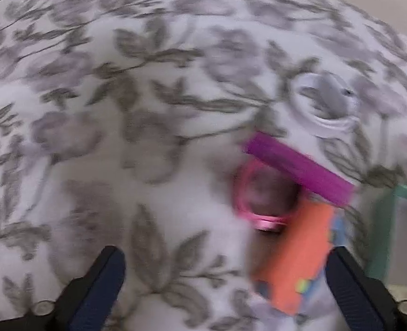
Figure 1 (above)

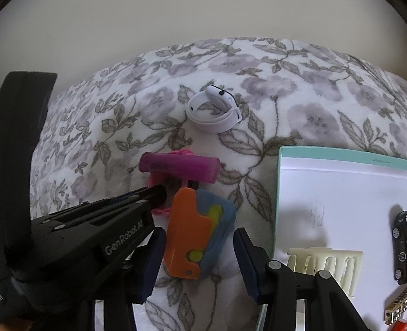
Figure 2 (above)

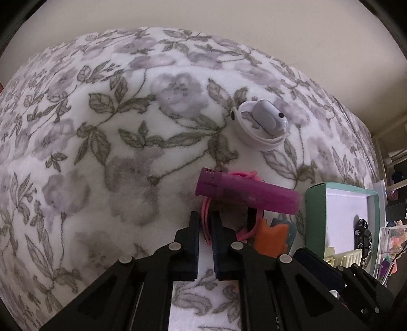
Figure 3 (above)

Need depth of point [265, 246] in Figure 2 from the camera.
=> 12.6 centimeters
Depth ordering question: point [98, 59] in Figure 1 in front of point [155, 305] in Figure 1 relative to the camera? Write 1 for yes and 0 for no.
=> 0
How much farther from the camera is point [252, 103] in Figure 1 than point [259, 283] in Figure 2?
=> 16.9 centimeters
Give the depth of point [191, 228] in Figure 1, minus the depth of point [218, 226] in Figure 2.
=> 6.4 centimeters
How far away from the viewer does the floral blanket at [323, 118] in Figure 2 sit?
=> 15.8 centimeters
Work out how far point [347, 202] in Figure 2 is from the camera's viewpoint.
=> 11.5 centimeters
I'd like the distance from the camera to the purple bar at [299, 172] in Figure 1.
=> 17.9 centimeters
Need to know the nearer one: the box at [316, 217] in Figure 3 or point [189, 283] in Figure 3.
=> point [189, 283] in Figure 3
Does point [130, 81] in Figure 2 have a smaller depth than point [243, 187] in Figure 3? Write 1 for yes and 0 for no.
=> 0
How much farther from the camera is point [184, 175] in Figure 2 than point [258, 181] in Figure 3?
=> 3.0 centimeters
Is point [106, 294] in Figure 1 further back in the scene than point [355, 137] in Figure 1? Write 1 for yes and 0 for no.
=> 0
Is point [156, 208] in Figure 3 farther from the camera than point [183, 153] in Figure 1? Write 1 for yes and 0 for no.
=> 0
